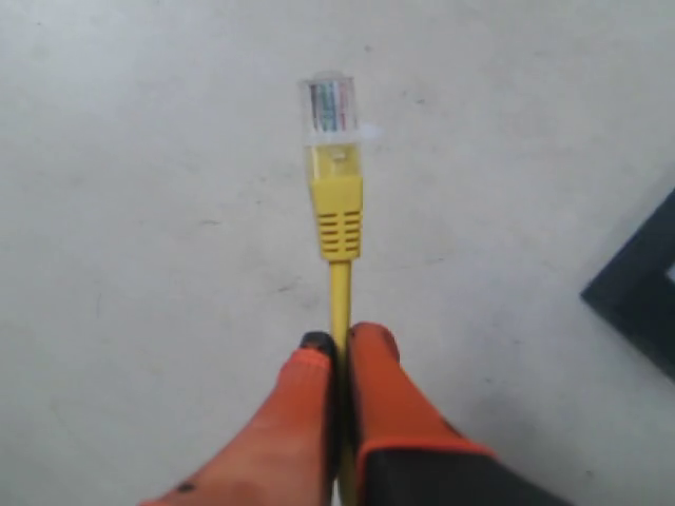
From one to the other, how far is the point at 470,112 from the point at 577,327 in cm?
9.2

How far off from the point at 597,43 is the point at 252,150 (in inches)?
5.17

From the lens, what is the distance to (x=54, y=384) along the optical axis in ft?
0.643

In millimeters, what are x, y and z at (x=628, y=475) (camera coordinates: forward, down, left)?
(207, 97, -116)

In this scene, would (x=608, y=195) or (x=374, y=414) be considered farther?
(x=608, y=195)

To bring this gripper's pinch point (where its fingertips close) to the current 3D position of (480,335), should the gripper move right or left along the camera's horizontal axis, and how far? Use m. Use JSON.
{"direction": "right", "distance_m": 0.054}

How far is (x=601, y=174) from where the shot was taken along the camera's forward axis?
7.71 inches

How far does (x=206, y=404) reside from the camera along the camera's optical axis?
0.651 feet

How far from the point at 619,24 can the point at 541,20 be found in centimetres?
2.9

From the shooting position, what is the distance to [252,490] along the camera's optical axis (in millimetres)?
62

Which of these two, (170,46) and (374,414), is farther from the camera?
(170,46)

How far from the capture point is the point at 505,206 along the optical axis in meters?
0.196

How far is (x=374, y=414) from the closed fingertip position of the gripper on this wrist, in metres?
0.040

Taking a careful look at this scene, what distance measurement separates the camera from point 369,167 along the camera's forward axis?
0.193 metres

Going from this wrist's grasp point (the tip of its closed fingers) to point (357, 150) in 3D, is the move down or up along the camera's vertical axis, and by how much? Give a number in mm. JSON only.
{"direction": "up", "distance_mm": 50}

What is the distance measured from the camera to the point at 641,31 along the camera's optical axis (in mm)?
191

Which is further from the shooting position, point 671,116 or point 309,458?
point 671,116

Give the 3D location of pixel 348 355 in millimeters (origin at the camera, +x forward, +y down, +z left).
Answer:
(103, 25, -3)

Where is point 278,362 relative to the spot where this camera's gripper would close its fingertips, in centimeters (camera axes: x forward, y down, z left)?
(7.7, 1.6, 2.3)

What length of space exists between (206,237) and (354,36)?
0.091m

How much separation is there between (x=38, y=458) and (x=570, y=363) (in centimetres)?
20.6

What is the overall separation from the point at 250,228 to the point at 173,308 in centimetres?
4.2

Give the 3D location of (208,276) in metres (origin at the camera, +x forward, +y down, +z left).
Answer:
(0.194, 0.017, 0.048)

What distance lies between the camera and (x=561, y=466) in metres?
0.206

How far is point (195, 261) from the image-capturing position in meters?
0.193
